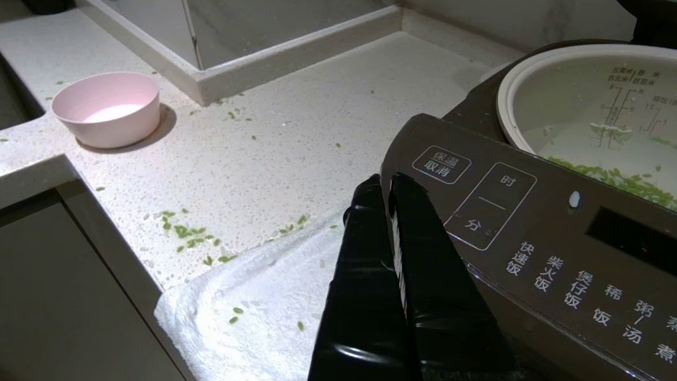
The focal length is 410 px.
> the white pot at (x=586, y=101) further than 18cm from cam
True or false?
true
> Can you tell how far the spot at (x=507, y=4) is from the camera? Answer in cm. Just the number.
62
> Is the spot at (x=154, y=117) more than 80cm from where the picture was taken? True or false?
false
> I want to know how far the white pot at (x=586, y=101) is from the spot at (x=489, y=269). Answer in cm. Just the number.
28
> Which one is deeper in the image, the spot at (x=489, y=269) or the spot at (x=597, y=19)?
spot at (x=597, y=19)
